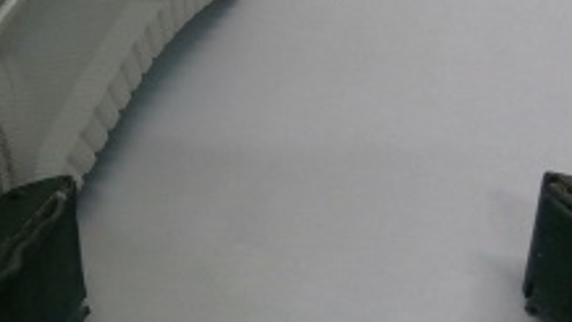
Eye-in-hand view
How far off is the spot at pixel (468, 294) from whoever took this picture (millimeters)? around 105 millimeters
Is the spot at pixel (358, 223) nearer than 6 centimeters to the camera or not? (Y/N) N
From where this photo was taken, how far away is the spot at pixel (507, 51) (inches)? around 5.8 inches
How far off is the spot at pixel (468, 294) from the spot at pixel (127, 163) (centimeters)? around 7.4 centimeters
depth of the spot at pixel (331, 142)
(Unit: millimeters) around 128 millimeters
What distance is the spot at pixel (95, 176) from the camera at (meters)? around 0.121 meters
